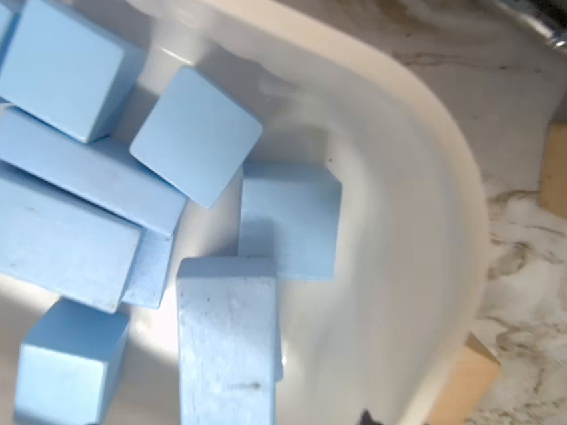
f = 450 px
| breadth of the blue block @ <196, 138> | 1.2 inches |
